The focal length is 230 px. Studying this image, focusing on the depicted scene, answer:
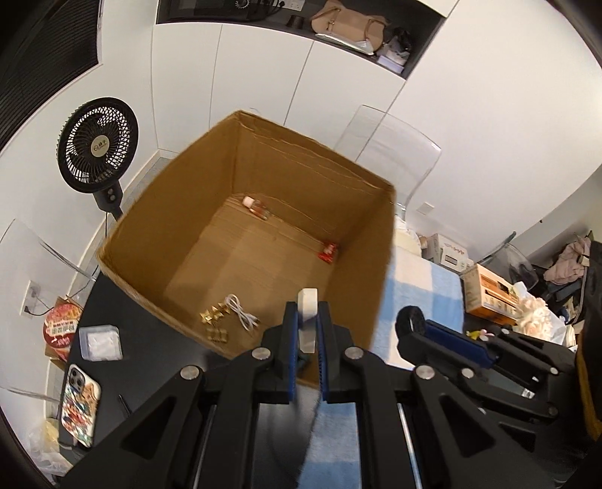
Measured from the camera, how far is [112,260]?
0.172m

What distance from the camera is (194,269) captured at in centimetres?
36.9

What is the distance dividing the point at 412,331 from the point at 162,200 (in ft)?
0.919

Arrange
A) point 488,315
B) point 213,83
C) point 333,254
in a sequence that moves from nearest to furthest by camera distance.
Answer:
1. point 333,254
2. point 488,315
3. point 213,83

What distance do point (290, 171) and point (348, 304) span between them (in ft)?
0.756

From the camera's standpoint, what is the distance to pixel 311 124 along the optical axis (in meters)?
1.010

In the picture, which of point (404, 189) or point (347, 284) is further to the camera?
point (404, 189)

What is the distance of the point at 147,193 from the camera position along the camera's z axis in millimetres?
198

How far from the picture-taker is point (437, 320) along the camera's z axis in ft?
1.590

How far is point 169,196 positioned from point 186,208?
0.194ft

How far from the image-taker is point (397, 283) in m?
0.497

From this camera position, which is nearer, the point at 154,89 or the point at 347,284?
the point at 347,284

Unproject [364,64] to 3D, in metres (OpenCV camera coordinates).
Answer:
(0.238, -0.752, 0.702)

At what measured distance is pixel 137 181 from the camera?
1.171 m

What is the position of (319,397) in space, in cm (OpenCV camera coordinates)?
(2.2, 25.6, 33.6)

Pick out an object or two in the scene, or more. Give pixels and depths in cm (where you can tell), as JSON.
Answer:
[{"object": "patterned case", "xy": [80, 404]}, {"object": "clear plastic case", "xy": [100, 342]}, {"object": "pale cap", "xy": [249, 202], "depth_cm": 44.1}, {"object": "white tape roll", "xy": [307, 314], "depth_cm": 11.5}, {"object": "white cable", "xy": [241, 314]}]

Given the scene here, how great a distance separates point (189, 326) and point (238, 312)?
88 mm

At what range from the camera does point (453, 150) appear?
926 millimetres
